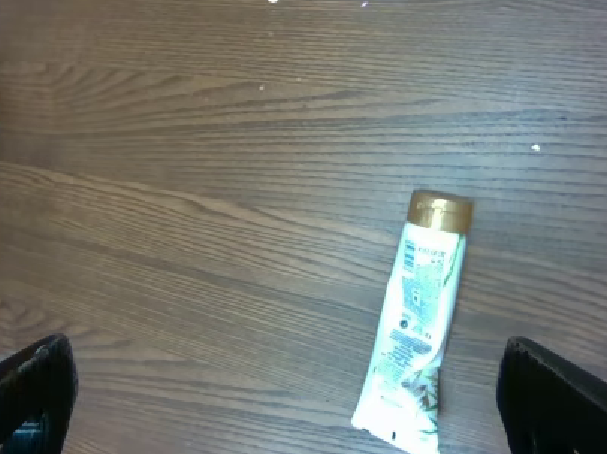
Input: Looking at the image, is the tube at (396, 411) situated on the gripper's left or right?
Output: Right
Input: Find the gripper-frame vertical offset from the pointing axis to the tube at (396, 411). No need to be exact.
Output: Down by 25 centimeters
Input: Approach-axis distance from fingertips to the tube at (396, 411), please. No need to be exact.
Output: 20 centimeters
